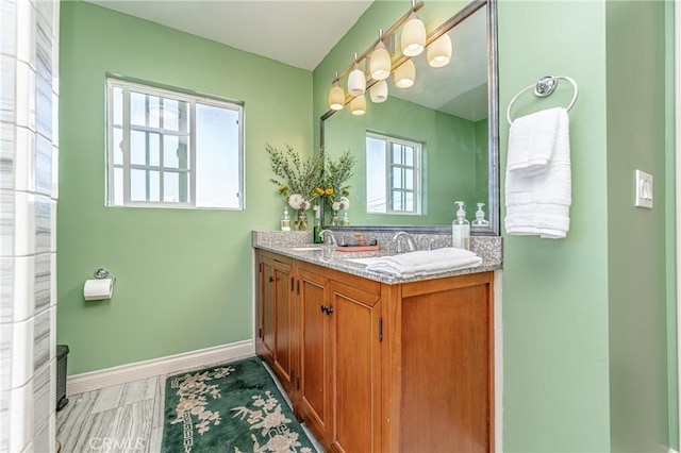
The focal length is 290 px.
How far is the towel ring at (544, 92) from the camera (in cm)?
108.0
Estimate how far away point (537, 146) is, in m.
1.000
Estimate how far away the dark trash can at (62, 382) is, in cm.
171.8
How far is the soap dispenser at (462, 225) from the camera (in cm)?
134.7
